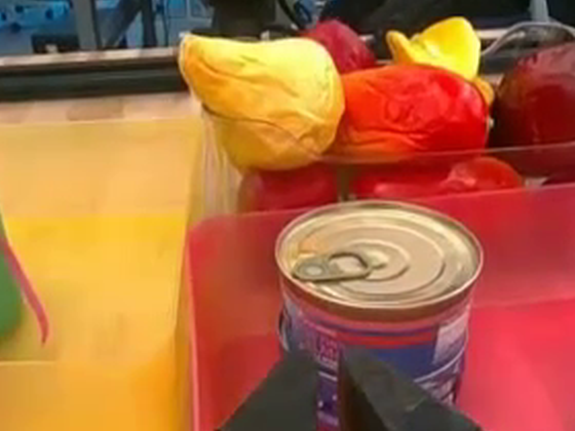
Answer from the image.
measured depth of the translucent red plastic bin at 559,321: 0.350m.
measured depth of the spot at 430,15: 0.698m.
measured depth of the spot at 545,70: 0.372m.
measured depth of the spot at 62,107: 0.692m.
measured depth of the spot at 341,91: 0.359m.
measured depth of the spot at 274,115: 0.332m.
the translucent red plastic bin at 559,321 to the spot at 241,7 dist: 0.472m.
